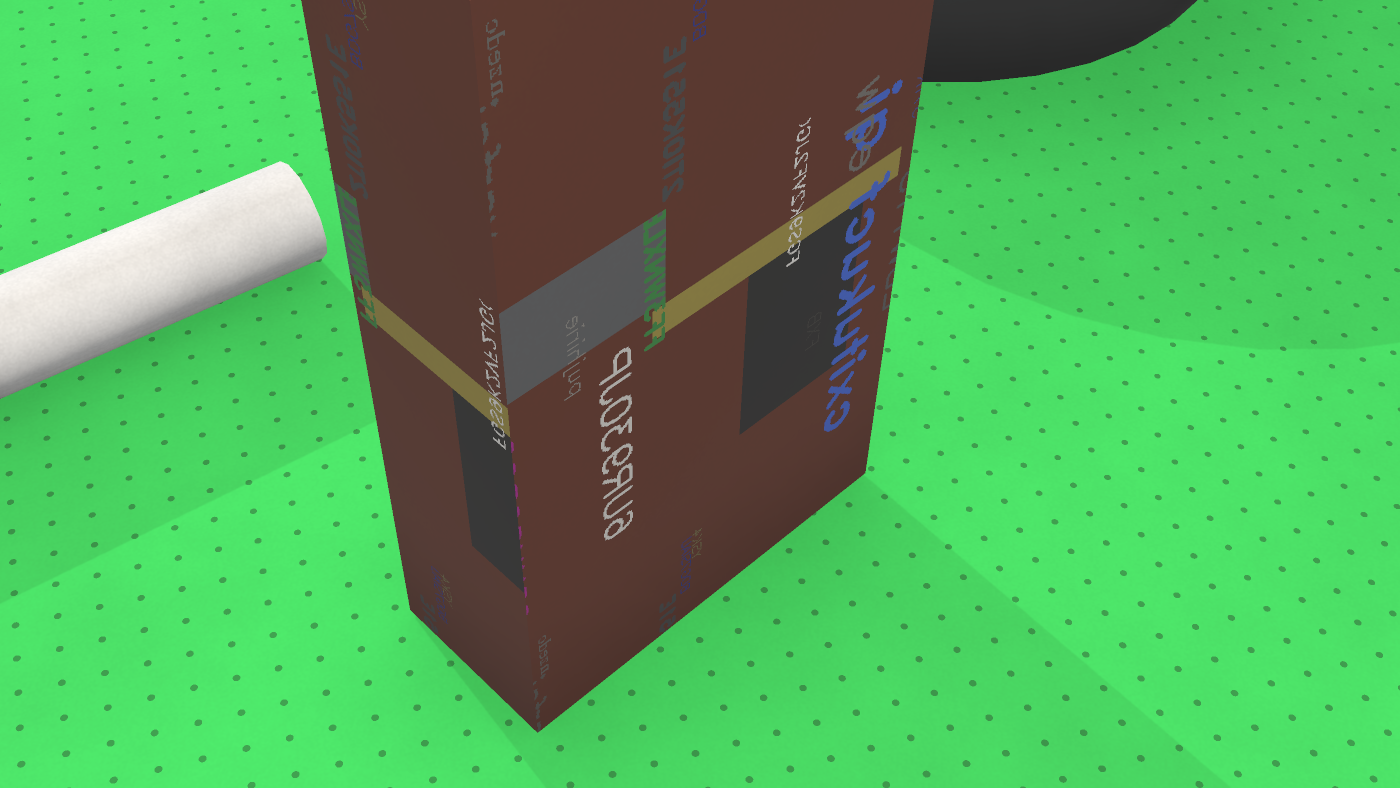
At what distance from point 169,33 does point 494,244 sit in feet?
0.927

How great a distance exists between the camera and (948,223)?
1.425ft

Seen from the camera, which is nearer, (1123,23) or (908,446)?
(908,446)

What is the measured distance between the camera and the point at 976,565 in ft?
1.190

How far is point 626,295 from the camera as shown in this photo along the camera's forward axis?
269mm

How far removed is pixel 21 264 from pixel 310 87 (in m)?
0.092

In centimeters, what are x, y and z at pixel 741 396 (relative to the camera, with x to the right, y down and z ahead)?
(0.8, 0.0, 31.6)

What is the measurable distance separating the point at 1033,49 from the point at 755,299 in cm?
19.3

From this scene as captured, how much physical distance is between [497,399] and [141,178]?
0.216 meters

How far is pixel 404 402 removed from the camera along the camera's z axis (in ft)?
0.961

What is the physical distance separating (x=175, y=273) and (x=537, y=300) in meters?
0.166

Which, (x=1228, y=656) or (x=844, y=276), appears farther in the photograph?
(x=1228, y=656)

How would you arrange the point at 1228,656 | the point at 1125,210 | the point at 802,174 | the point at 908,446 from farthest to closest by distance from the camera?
the point at 1125,210 > the point at 908,446 > the point at 1228,656 > the point at 802,174

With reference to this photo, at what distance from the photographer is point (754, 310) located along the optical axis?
30.1 centimetres

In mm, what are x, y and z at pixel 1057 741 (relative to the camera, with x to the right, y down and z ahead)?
(69, 67, 334)

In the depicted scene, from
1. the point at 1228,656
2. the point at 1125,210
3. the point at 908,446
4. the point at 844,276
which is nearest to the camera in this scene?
the point at 844,276

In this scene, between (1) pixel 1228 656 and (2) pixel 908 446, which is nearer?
(1) pixel 1228 656

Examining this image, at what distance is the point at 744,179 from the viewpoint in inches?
10.83

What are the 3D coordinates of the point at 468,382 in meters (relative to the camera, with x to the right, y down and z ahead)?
(-0.036, -0.002, 0.268)

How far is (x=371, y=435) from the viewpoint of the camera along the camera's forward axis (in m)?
0.383

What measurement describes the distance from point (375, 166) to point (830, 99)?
7.6 cm

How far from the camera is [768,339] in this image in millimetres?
311

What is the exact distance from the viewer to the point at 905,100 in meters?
0.298
